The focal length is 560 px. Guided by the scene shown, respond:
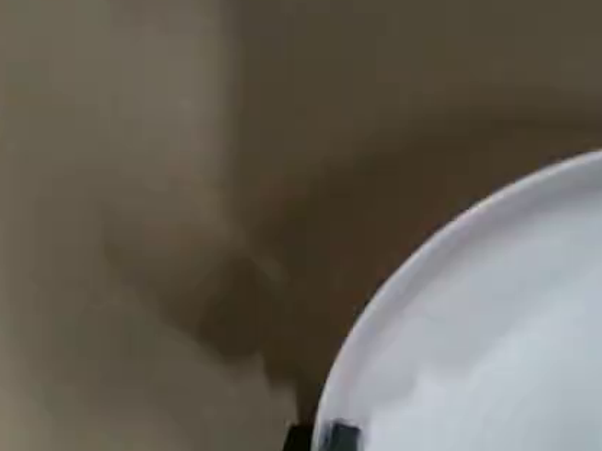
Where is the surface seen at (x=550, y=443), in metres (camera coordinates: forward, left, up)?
(0.153, -0.073, -0.064)

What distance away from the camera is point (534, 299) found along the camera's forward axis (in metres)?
0.14

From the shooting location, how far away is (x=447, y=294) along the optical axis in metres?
0.14

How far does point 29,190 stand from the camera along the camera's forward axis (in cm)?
14.2

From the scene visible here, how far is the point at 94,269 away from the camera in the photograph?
14.7 cm

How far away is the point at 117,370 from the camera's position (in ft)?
0.51

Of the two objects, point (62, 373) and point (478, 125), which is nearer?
point (478, 125)

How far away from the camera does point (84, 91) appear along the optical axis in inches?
5.30

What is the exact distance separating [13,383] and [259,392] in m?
0.07

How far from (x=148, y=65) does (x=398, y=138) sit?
0.194ft

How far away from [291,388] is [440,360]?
0.140ft

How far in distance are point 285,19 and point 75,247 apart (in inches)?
2.97

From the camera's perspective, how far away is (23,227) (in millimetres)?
145

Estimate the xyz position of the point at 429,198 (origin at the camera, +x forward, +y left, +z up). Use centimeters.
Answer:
(13.9, -3.2, 0.7)

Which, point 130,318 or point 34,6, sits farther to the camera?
point 130,318

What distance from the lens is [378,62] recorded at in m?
0.13

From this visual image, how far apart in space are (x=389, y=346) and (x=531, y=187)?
0.171 ft

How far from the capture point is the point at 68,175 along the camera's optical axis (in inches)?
5.53

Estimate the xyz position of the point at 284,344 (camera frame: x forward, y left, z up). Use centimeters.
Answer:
(15.3, 0.4, -3.3)

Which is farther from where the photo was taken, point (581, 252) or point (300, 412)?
point (300, 412)
